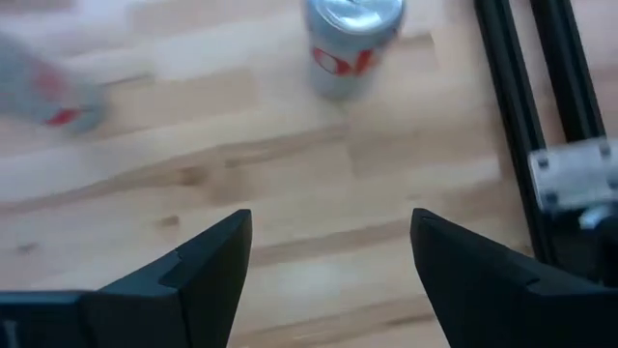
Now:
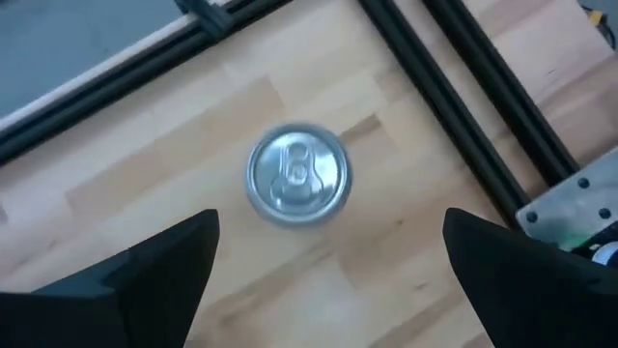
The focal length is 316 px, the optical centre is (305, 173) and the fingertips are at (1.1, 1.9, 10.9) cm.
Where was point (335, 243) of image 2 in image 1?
[351, 130]
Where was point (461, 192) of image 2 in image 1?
[481, 129]
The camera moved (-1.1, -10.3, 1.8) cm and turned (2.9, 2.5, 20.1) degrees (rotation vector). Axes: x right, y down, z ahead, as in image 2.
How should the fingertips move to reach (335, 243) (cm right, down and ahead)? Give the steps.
Match in image 1: (351, 130)
Lens distortion: small
Without the rotation = (351, 130) rotated by (-2.9, -2.5, -20.1) degrees = (322, 135)
Disparity in y = 135 - 243 = -108 px
Pixels from centre = 135 - 173 = -38 px
Depth = (focal length * move down - pixels from centre * move ahead) / disparity = (316 * (-10.3) - (-38) * 1.8) / (-108) = (-3254.8 - (-68.4)) / (-108) = -3186.4 / (-108) = 29.5 cm
Right of the camera = (x - centre x) * depth / focal length = (335 - 305) * 29.5 / 316 = 2.8 cm
Down from the camera = (y - centre y) * depth / focal length = (243 - 173) * 29.5 / 316 = 6.5 cm
Offset = (right, down, depth) - fingertips = (2.8, 6.5, 29.5) - (1.1, 1.9, 10.9) = (1.7, 4.6, 18.6) cm
Between the fingers? no
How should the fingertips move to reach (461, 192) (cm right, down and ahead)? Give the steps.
Match in image 1: (481, 129)
Lens distortion: small
Without the rotation = (481, 129) rotated by (-2.9, -2.5, -20.1) degrees = (440, 92)
Disparity in y = 92 - 192 = -100 px
Pixels from centre = 92 - 173 = -81 px
Depth = (focal length * move down - pixels from centre * move ahead) / disparity = (316 * (-10.3) - (-81) * 1.8) / (-100) = (-3254.8 - (-145.8)) / (-100) = -3109 / (-100) = 31.1 cm
Right of the camera = (x - centre x) * depth / focal length = (461 - 305) * 31.1 / 316 = 15.4 cm
Down from the camera = (y - centre y) * depth / focal length = (192 - 173) * 31.1 / 316 = 1.9 cm
Offset = (right, down, depth) - fingertips = (15.4, 1.9, 31.1) - (1.1, 1.9, 10.9) = (14.3, 0.0, 20.2) cm
Between the fingers? no
